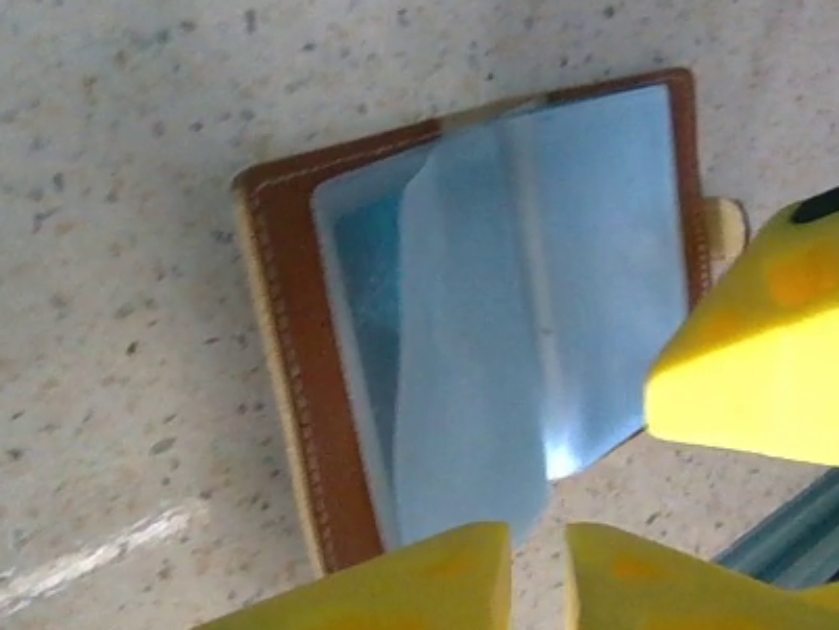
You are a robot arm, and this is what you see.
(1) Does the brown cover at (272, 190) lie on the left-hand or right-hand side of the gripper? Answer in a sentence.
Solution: The side of the gripper that the brown cover at (272, 190) is on is the left.
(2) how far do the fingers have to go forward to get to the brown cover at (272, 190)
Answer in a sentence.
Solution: The gripper's remaining advance to be level with the brown cover at (272, 190) is 74 millimetres.
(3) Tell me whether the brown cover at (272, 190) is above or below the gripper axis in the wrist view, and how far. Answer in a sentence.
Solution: The gripper's vertical error to the brown cover at (272, 190), expressed in its own frame, is 15 millimetres up.
